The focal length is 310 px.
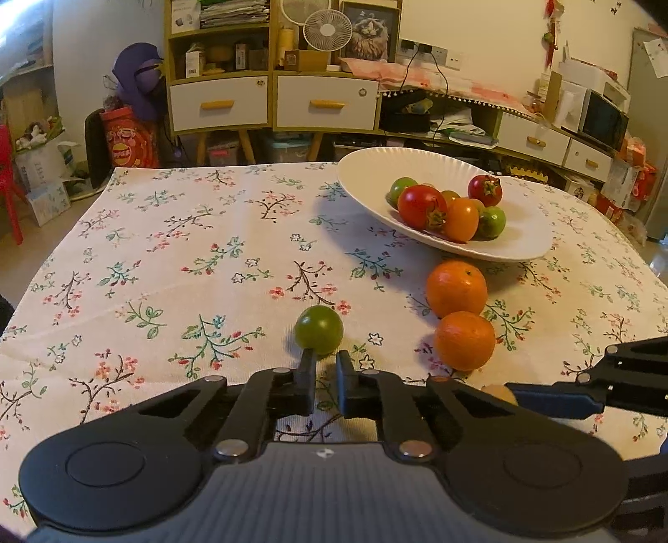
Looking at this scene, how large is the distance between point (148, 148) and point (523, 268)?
134.3cm

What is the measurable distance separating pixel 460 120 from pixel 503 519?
54.01 inches

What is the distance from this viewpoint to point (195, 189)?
317mm

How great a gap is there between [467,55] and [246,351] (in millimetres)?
1590

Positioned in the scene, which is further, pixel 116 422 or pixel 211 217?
pixel 211 217

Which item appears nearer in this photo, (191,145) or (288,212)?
(288,212)

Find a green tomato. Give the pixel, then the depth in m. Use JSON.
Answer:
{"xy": [319, 329], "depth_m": 0.158}

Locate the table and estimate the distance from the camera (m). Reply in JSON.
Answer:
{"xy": [188, 259], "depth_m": 0.227}

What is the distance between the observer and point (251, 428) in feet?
0.220

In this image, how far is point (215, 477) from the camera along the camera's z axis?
0.050 metres

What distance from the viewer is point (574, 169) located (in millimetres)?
1158

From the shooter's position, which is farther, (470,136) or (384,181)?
(470,136)

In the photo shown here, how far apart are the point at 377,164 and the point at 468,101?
1.037 metres

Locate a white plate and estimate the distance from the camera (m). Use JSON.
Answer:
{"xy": [417, 163], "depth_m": 0.327}

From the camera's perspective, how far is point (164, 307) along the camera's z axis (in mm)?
191

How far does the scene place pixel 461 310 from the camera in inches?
7.08

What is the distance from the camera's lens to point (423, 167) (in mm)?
327

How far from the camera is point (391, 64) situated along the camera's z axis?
96.1cm

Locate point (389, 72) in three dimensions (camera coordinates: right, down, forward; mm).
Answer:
(236, -781, 930)

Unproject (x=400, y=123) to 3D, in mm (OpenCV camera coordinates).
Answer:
(285, -612, 1039)
